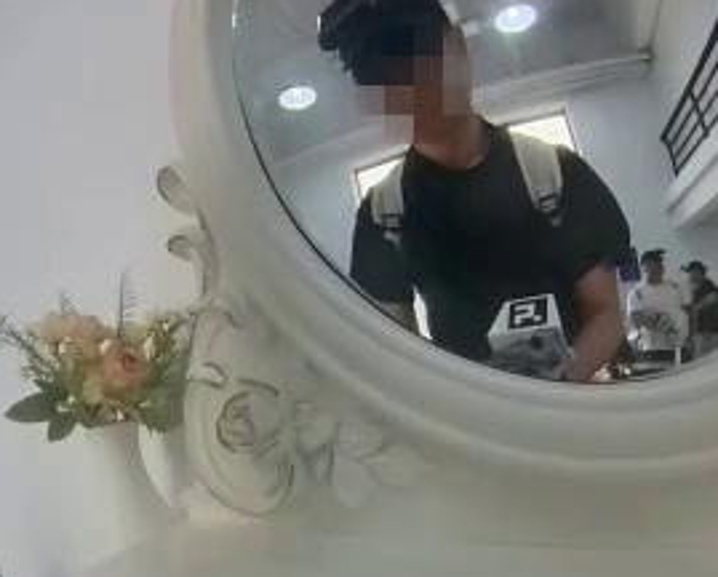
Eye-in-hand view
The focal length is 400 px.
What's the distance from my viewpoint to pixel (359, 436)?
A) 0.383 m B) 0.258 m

B

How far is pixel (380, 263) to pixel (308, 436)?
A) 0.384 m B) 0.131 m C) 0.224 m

B

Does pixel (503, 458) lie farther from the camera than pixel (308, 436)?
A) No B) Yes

A

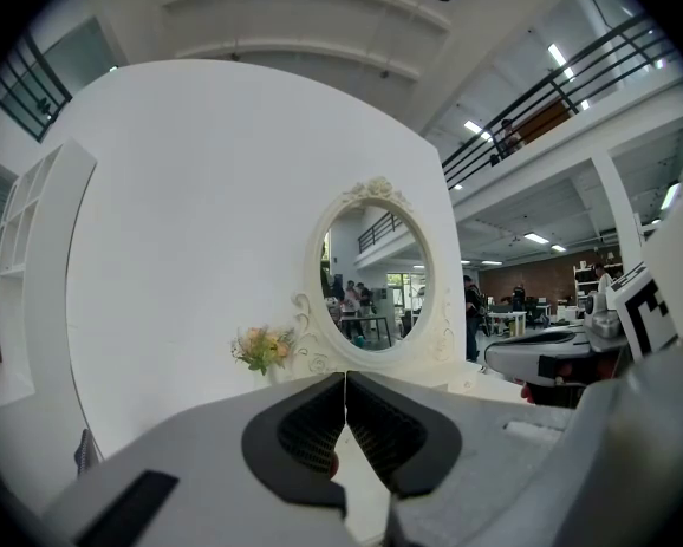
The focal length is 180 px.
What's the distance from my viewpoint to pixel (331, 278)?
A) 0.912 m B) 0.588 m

B

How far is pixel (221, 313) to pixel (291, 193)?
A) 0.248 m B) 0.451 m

B

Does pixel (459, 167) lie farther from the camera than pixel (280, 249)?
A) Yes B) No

A

